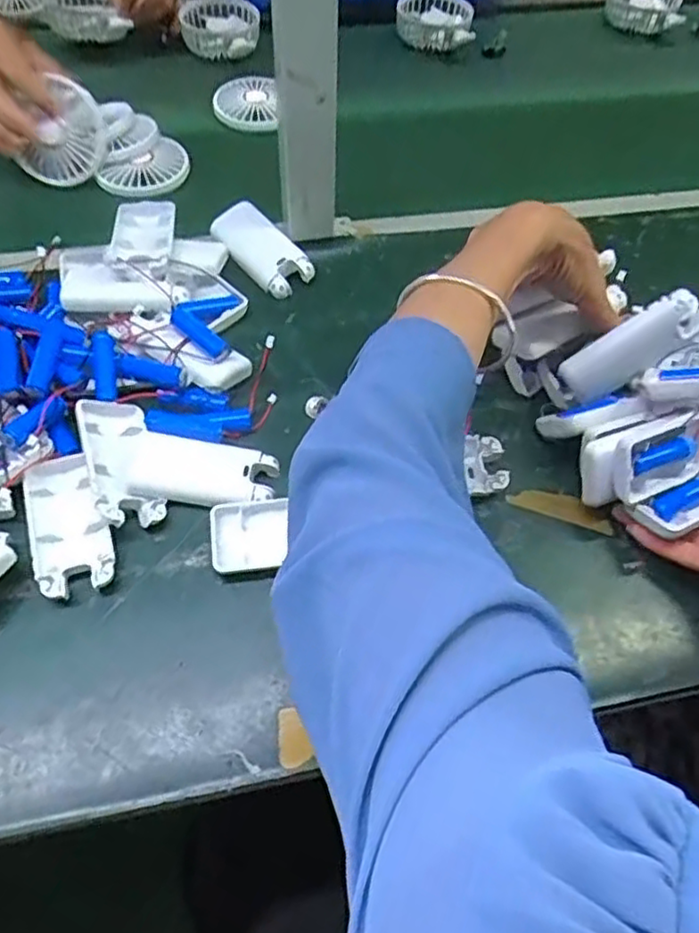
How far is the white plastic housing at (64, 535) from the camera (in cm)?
43.2
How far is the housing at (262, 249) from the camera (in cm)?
57.1
